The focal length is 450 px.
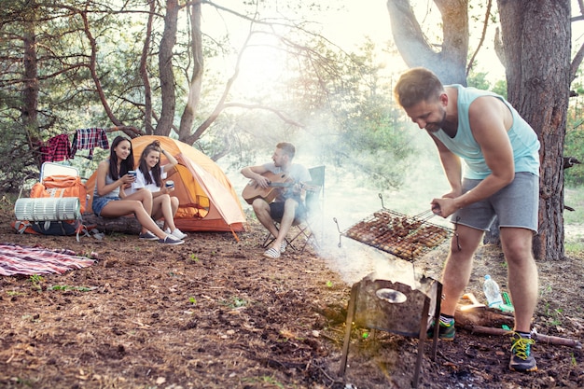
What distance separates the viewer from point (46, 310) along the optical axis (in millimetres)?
3027

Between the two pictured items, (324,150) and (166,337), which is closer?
(166,337)

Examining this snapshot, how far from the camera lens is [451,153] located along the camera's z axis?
2.95 meters

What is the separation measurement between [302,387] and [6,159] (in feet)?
28.9

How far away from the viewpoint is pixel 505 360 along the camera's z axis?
2775mm

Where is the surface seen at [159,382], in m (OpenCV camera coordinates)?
(-0.63, 0.89, 2.11)

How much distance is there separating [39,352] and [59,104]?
832 centimetres

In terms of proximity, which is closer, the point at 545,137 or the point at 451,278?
the point at 451,278

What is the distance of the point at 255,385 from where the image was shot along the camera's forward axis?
7.03 feet

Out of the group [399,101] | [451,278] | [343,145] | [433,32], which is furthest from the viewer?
[343,145]

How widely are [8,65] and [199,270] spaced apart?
782 centimetres

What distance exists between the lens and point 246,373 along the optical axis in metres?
2.27

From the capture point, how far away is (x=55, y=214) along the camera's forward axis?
5609 mm

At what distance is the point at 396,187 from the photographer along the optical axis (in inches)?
377

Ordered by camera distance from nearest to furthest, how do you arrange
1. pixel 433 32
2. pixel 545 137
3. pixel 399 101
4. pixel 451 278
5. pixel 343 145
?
pixel 399 101 < pixel 451 278 < pixel 545 137 < pixel 433 32 < pixel 343 145

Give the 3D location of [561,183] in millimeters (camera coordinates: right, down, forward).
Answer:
(2968, -123, 4945)

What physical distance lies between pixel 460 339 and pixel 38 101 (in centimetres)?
967

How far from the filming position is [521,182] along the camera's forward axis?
2.54 m

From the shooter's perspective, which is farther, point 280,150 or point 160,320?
point 280,150

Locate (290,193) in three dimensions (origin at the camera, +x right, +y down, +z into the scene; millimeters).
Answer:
(-18, -12, 5684)

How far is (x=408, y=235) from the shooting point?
113 inches

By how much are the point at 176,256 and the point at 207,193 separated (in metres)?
1.36

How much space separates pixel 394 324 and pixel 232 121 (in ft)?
29.8
